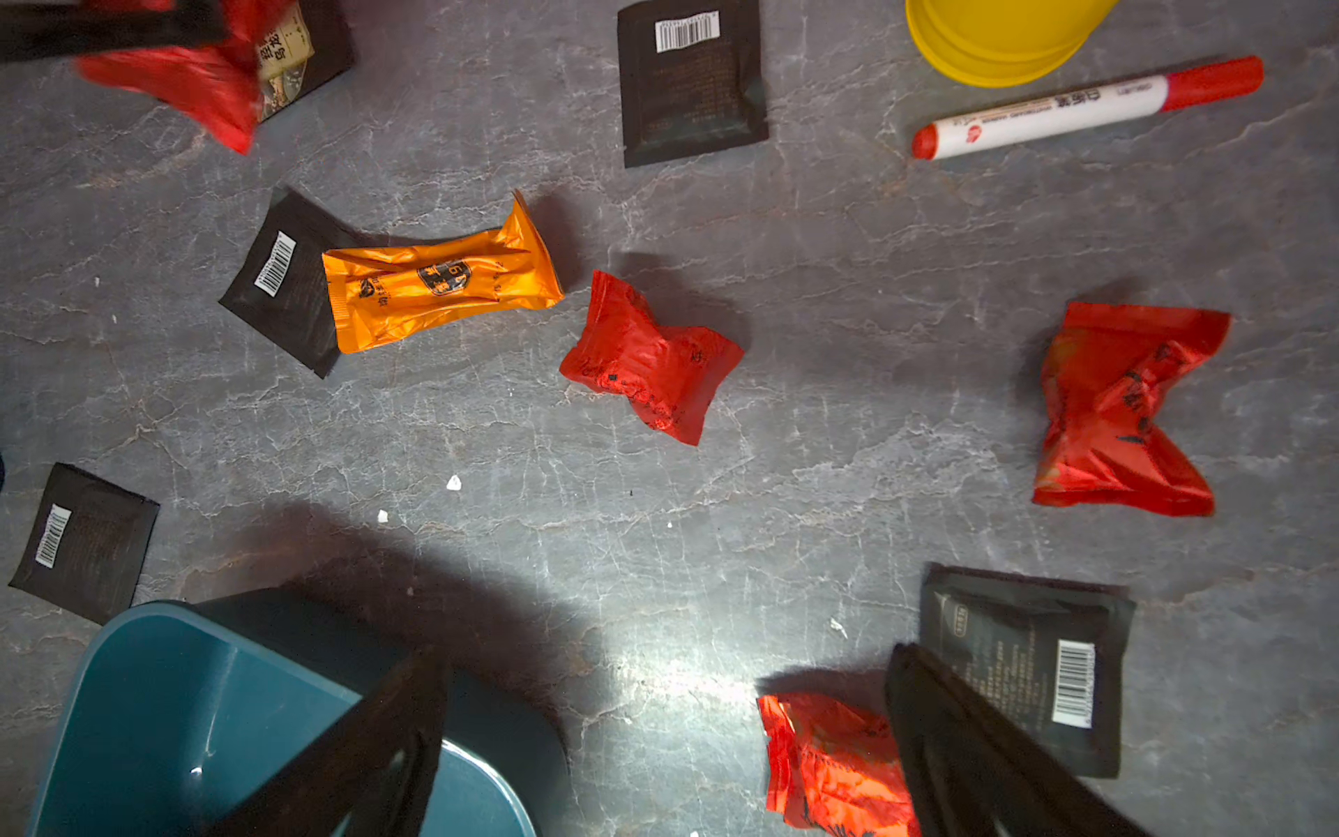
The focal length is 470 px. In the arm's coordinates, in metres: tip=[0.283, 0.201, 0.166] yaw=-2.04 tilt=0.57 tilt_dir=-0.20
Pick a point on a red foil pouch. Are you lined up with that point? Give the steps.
Red foil pouch: at (1123, 353)
Where the gripper would land: (713, 539)
Error right in the image: about 0.175 m
Error up in the image: about 0.083 m
Image right, in the arm's axes = (cos(yaw), sin(yaw)) = (cos(-2.04), sin(-2.04)) = (-0.452, -0.892)
Image up, in the arm's axes = (-sin(yaw), cos(yaw)) = (0.892, -0.452)
Move = error right * image right + error up * image up = 0.175 * (-0.452, -0.892) + 0.083 * (0.892, -0.452) = (-0.005, -0.194) m
New position = tip + move = (0.283, 0.201) + (-0.005, -0.194) = (0.278, 0.007) m
Length of the move = sqrt((-0.005)^2 + (-0.194)^2) = 0.194 m
Lined up (within 0.02 m)? 0.194 >= 0.02, so no
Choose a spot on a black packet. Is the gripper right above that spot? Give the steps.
Black packet: at (1011, 629)
Where the gripper would land: (713, 539)
Error right in the image: about 0.141 m
Error up in the image: about -0.034 m
Image right, in the arm's axes = (cos(yaw), sin(yaw)) = (cos(-2.04), sin(-2.04)) = (-0.452, -0.892)
Image up, in the arm's axes = (-sin(yaw), cos(yaw)) = (0.892, -0.452)
Move = error right * image right + error up * image up = 0.141 * (-0.452, -0.892) + (-0.034) * (0.892, -0.452) = (-0.094, -0.110) m
New position = tip + move = (0.283, 0.201) + (-0.094, -0.110) = (0.189, 0.091) m
Length of the move = sqrt((-0.094)^2 + (-0.110)^2) = 0.145 m
Lined up (within 0.02 m)? 0.145 >= 0.02, so no
